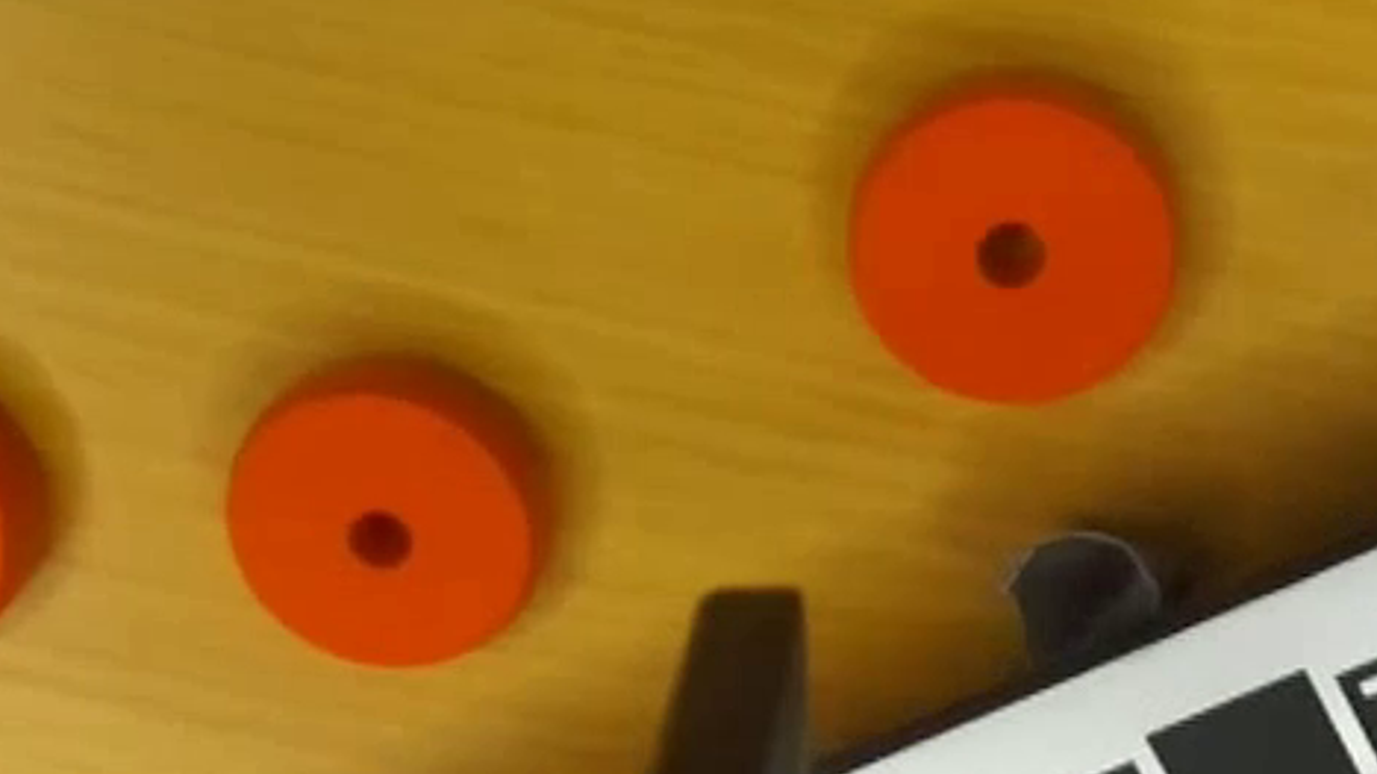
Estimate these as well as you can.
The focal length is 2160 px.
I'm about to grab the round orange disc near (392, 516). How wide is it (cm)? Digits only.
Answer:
3.7
